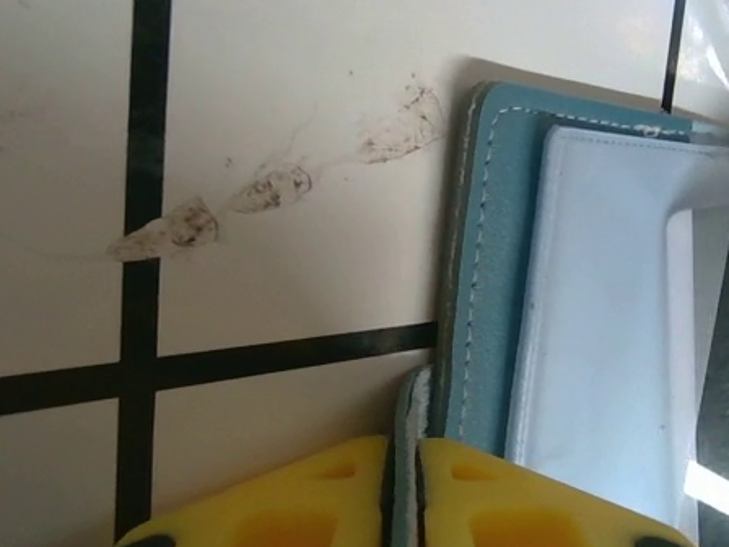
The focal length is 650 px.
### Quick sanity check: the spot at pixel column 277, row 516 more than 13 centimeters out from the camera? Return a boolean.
False

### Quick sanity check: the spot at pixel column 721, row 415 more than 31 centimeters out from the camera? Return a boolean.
False

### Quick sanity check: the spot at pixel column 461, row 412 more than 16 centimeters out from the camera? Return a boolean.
False

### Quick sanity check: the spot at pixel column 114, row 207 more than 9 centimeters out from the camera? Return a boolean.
False

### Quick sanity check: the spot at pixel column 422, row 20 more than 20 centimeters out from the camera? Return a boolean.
False

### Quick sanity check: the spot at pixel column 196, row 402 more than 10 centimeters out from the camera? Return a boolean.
False

